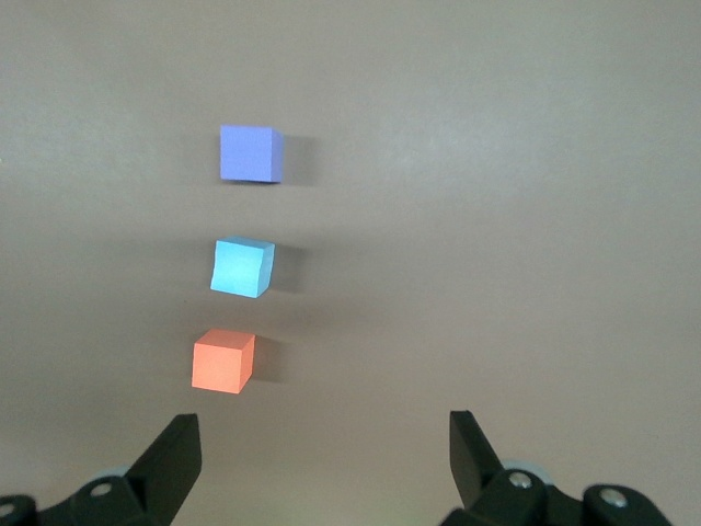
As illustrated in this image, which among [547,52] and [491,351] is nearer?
[547,52]

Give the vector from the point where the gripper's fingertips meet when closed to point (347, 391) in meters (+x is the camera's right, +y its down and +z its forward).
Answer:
(0.003, 0.119, 0.433)

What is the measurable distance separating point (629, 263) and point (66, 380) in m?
0.80

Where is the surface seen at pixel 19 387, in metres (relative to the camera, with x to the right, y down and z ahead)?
(-0.497, 0.183, 0.625)

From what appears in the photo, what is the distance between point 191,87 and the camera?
1.746 ft

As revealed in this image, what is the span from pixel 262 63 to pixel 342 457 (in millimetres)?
548

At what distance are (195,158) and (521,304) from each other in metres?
0.47

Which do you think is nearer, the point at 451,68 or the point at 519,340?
the point at 451,68

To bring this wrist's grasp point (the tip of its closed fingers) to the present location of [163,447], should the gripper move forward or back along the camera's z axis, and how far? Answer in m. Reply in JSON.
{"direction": "back", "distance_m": 0.035}

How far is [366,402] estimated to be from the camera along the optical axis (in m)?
0.60

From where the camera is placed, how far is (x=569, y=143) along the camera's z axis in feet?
1.70

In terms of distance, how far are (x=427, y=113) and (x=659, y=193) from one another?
307 mm

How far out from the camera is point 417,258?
556mm

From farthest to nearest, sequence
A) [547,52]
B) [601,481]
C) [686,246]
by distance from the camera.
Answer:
[601,481], [686,246], [547,52]

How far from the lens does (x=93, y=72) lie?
1.757 ft

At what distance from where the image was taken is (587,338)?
563 mm

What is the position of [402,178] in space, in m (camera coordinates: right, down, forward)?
(0.063, -0.110, 0.538)

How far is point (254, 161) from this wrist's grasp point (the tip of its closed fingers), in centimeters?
38.0

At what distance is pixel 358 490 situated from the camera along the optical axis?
625mm

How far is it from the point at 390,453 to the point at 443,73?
1.696 feet

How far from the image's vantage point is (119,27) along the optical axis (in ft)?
1.72

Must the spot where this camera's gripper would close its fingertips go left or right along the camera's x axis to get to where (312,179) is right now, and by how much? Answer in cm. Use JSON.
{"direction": "left", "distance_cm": 4.1}

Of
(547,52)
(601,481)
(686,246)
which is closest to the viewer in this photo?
(547,52)

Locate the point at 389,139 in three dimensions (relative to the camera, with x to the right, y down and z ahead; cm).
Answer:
(4.5, -15.6, 53.0)

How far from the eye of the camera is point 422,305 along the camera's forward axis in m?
0.57

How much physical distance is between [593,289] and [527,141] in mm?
211

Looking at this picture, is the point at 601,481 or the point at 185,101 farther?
the point at 601,481
